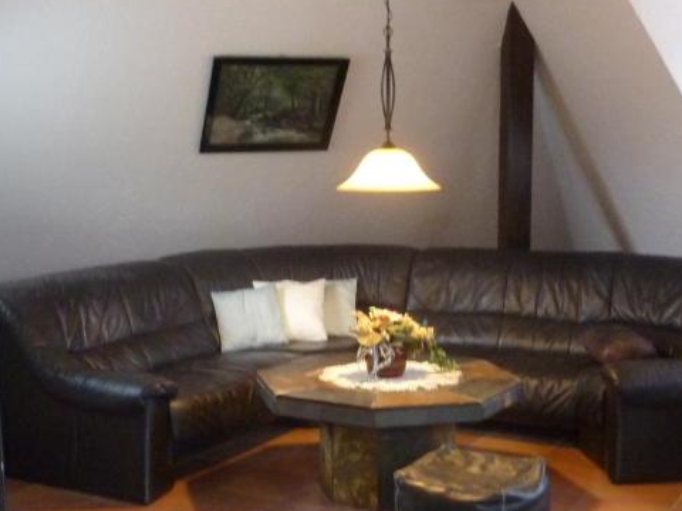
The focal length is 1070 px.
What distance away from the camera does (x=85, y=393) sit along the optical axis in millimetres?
4624

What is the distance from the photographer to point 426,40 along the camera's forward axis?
247 inches

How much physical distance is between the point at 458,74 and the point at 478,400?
9.17 feet

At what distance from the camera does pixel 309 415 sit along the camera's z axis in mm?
4295

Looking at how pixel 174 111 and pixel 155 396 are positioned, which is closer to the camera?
pixel 155 396

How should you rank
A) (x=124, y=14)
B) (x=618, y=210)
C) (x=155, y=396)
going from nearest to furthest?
(x=155, y=396)
(x=124, y=14)
(x=618, y=210)

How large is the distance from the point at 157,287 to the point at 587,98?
8.81ft

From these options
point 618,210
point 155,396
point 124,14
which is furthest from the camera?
point 618,210

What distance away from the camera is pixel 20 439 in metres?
4.86

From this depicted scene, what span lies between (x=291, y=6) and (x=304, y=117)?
67 cm

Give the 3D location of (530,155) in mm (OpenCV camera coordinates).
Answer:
(1155, -607, 6622)

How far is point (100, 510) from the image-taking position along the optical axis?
4.53 meters

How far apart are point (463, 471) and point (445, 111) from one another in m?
3.21

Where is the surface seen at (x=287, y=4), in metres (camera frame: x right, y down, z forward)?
(-0.29, -1.33, 5.78)

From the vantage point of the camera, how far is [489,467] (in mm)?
3898

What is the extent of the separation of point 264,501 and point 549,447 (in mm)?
1620

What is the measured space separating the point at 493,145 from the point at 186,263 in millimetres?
2160

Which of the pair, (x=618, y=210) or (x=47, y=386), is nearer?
(x=47, y=386)

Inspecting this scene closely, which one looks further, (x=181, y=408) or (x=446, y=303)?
(x=446, y=303)

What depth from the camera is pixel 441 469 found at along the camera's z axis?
390 centimetres

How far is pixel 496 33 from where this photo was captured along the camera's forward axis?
21.1ft

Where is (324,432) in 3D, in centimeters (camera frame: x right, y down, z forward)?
(-7, 77, 465)

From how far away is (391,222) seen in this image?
22.6 feet
